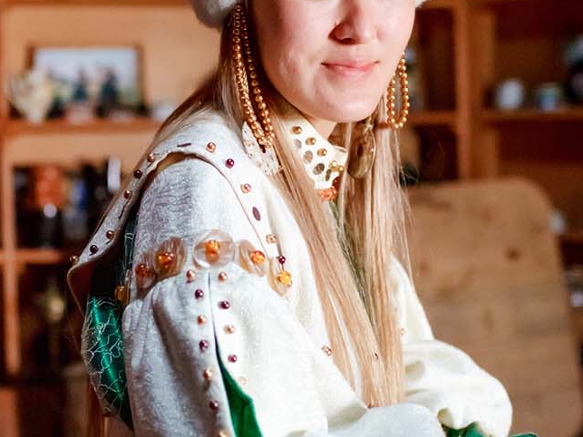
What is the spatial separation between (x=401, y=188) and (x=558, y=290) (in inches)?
115

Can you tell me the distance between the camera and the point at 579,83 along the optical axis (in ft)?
15.3

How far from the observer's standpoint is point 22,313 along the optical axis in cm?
468

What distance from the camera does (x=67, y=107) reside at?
4.41 meters

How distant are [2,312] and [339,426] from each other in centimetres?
356

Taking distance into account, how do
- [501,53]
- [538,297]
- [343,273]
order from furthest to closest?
[501,53]
[538,297]
[343,273]

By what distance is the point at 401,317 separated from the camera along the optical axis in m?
1.45

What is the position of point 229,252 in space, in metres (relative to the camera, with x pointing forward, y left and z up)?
(1.03, 0.05, -0.03)

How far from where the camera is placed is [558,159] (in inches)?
196

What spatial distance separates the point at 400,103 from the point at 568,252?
12.3ft

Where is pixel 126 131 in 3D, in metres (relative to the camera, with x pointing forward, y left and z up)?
(4.58, 0.63, 0.34)

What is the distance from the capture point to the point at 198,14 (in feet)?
4.21

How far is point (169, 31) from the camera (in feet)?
15.5

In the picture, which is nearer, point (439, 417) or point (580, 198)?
point (439, 417)

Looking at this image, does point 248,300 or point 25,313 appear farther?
point 25,313

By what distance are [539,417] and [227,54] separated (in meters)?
3.11

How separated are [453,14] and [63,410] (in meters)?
2.14

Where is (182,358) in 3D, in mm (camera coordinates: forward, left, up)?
(985, 90, -116)

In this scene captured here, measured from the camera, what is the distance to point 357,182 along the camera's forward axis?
1.42m

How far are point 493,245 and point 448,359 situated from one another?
2838 mm

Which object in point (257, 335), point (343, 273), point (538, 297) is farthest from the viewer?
point (538, 297)

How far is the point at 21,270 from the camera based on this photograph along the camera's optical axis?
461 centimetres

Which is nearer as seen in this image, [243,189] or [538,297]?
[243,189]
